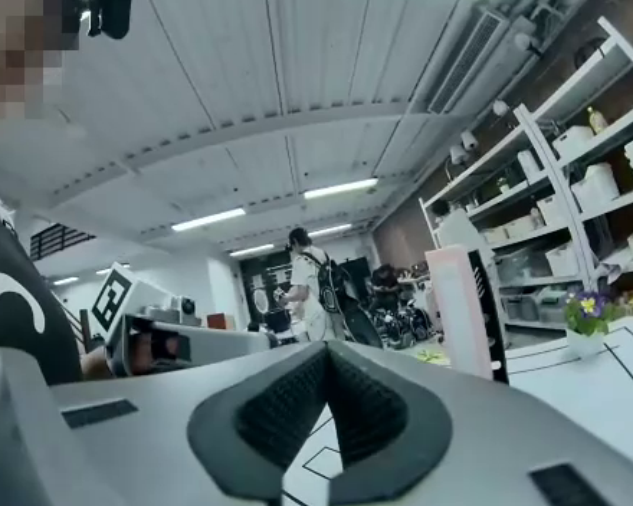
how far is it pixel <357, 204> to pixel <203, 252>
Measure in centimeters.
=> It's about 403 centimeters.
How far into the scene is pixel <203, 252>, counting from the camera? Measure in centimeters.
=> The camera is 502 centimeters from pixel <203, 252>.
What depth does the camera see pixel <403, 94> at? Measure in centimeters.
=> Somewhere near 206 centimeters.
How far is it from pixel <217, 245> over to pixel <403, 94>? Measure in centimeters.
=> Around 520 centimeters.
